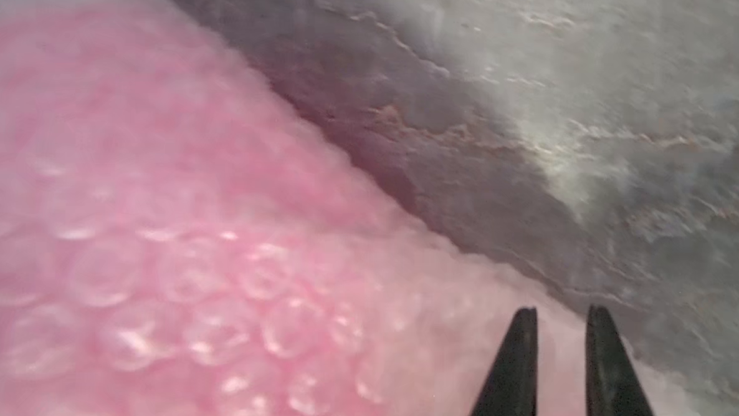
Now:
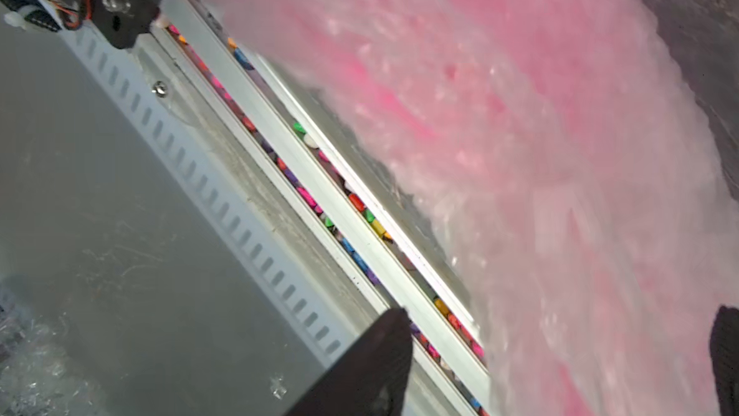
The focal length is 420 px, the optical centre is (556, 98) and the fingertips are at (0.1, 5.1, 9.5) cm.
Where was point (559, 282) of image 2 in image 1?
out of view
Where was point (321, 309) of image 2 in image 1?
out of view
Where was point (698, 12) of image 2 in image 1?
[450, 155]
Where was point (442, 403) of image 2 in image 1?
out of view
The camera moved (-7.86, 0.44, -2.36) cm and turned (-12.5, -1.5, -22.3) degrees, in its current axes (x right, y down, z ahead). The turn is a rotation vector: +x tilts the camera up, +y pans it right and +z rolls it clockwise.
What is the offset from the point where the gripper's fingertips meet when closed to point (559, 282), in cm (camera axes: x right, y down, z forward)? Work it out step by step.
In image 1: out of view, so can't triangulate
Depth by eye ~ 10.1 cm
Right of the camera ~ 0.1 cm
Down from the camera ~ 4.1 cm
From the fingertips = (right, down, depth) - fingertips = (0.1, 4.1, 10.1) - (0.1, 5.1, 9.5) = (0.0, -1.0, 0.6) cm
Between the fingers? maybe
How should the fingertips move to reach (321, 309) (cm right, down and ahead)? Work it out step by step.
In image 1: out of view, so can't triangulate
Depth by eye ~ 26.7 cm
Right of the camera ~ -15.1 cm
Down from the camera ~ 12.5 cm
From the fingertips = (right, down, depth) - fingertips = (-15.1, 12.5, 26.7) - (0.1, 5.1, 9.5) = (-15.2, 7.4, 17.2) cm
Between the fingers? no
